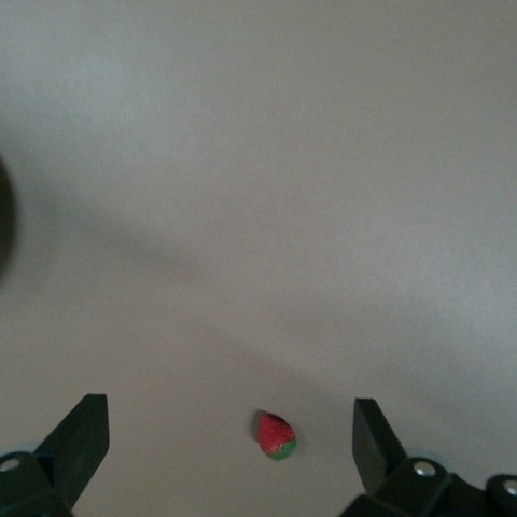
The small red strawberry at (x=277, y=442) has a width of 3.1 centimetres.
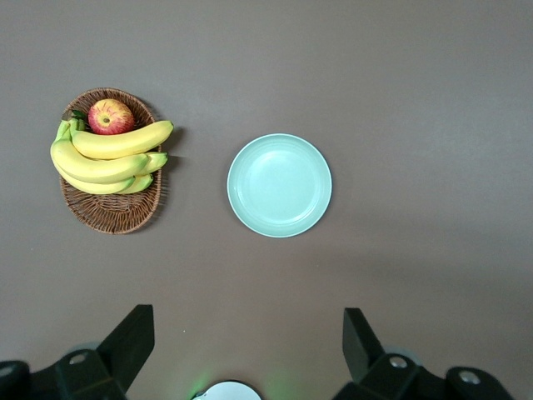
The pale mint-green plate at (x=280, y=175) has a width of 19.8 centimetres.
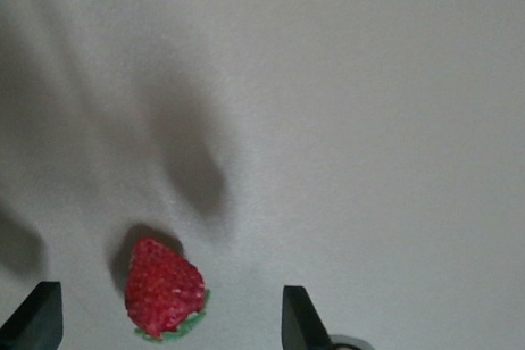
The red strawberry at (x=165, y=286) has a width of 3.2 centimetres.
